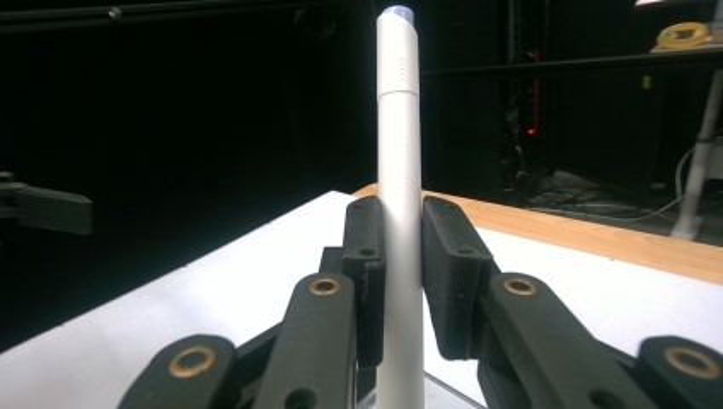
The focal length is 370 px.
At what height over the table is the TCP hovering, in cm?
approx. 16.4 cm
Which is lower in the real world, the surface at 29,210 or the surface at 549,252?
the surface at 549,252
